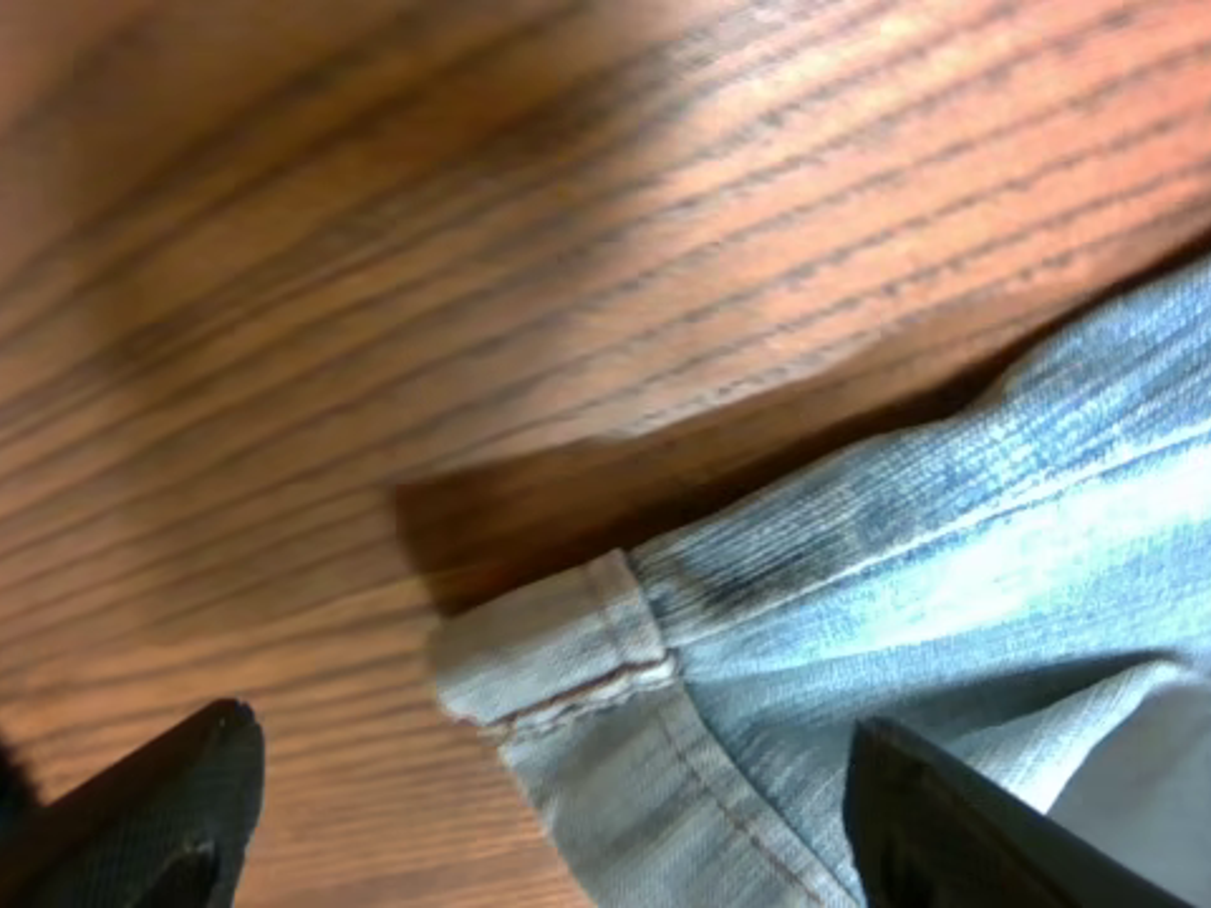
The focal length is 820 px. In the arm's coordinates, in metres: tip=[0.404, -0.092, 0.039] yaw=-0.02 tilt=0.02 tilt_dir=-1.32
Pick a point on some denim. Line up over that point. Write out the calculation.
Denim: at (1053, 578)
Where the gripper would land: (554, 529)
Gap right in the picture: about 0.082 m
Gap up in the picture: about -0.004 m
Picture right, in the arm's axes = (cos(yaw), sin(yaw)) = (cos(-0.02), sin(-0.02)) = (1.000, -0.020)
Picture up, in the arm's axes = (-sin(yaw), cos(yaw)) = (0.020, 1.000)
Move = gap right * picture right + gap up * picture up = 0.082 * (1.000, -0.020) + (-0.004) * (0.020, 1.000) = (0.082, -0.006) m
New position = tip + move = (0.404, -0.092) + (0.082, -0.006) = (0.486, -0.098) m
Length of the move = sqrt(0.082^2 + (-0.006)^2) = 0.082 m
Lined up before the move (within 0.02 m)? 0.082 >= 0.02, so no
